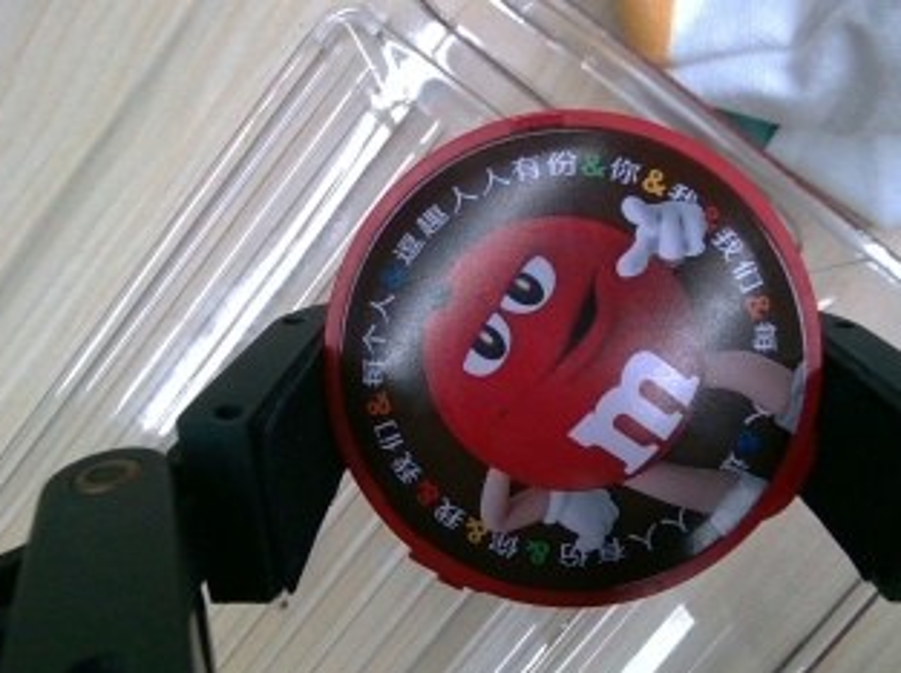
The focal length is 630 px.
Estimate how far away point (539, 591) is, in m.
0.076
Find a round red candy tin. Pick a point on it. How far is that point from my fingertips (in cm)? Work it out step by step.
Where the fingertips would meet: at (574, 386), depth ≈ 11.4 cm
Round red candy tin: at (574, 352), depth ≈ 7.3 cm
Forward = object depth - fingertip depth = 7.3 - 11.4 = -4.1 cm
Right of the fingertips ≈ -0.3 cm
Down from the fingertips ≈ -0.7 cm
Total distance = sqrt(forward^2 + right^2 + down^2) = sqrt((-4.1)^2 + (-0.3)^2 + (-0.7)^2) = 4.2 cm
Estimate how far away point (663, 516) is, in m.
0.074
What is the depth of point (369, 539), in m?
0.170
